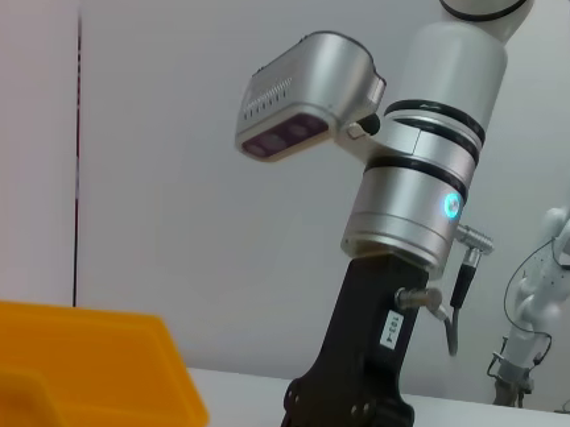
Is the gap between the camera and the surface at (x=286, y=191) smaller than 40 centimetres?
no
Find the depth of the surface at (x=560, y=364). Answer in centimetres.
around 244.8 centimetres
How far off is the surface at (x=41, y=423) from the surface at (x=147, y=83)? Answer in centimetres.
around 53.2 centimetres
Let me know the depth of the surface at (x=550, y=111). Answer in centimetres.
around 261.3 centimetres
